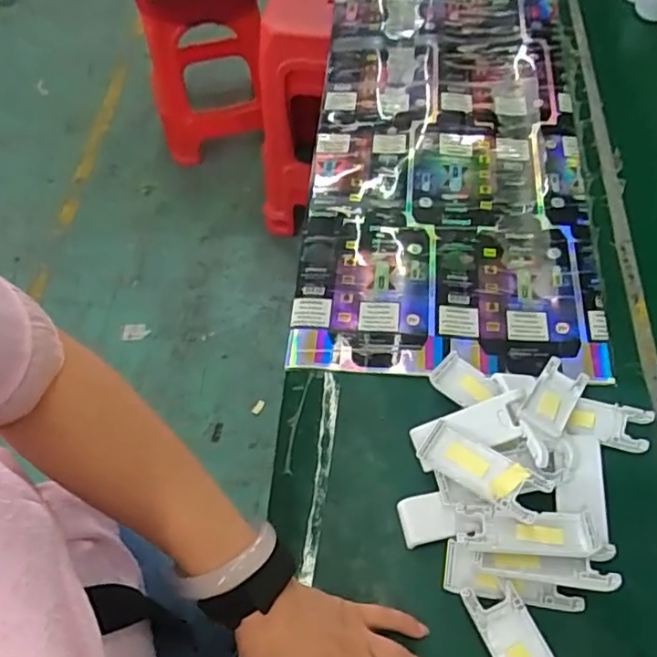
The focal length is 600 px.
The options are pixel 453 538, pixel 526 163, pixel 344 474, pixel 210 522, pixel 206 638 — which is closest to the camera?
pixel 210 522

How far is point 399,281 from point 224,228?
129.0cm

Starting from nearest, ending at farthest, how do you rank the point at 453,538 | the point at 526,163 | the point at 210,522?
the point at 210,522, the point at 453,538, the point at 526,163

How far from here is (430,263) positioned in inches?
25.32

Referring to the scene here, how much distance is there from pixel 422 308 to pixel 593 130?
357 mm

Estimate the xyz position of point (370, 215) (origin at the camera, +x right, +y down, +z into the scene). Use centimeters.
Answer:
(5.0, -12.6, 69.6)

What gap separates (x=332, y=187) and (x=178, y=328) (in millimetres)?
982

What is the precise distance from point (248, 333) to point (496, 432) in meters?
1.079

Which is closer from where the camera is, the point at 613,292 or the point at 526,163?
the point at 613,292

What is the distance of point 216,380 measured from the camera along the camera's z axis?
4.879 ft

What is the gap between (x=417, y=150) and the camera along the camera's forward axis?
0.751 metres

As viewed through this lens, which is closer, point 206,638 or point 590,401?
point 590,401

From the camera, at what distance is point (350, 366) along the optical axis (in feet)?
1.885

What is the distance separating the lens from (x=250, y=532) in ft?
1.285

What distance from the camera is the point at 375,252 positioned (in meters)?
0.661

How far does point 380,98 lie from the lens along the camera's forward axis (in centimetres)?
83.0

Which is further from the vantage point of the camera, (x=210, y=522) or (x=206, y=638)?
(x=206, y=638)

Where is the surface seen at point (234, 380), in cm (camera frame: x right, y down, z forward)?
(-22.5, 12.7, 146.4)

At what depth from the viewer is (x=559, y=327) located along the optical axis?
0.581m

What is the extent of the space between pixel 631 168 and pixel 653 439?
43.2 centimetres

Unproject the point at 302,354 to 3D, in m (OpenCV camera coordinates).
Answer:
(-0.024, 0.026, 0.587)

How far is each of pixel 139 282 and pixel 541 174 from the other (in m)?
1.318

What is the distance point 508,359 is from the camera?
571 mm
